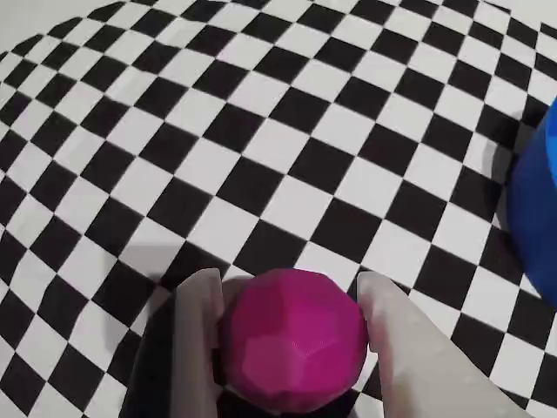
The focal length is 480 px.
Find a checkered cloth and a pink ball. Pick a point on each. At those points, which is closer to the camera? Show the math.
Checkered cloth: pixel (339, 138), depth ≈ 19.2 cm
Pink ball: pixel (294, 334), depth ≈ 9.8 cm
Comparison: 9.8 < 19.2
Closer: pink ball
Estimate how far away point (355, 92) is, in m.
0.204
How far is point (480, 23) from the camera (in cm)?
23.3
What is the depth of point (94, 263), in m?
0.166
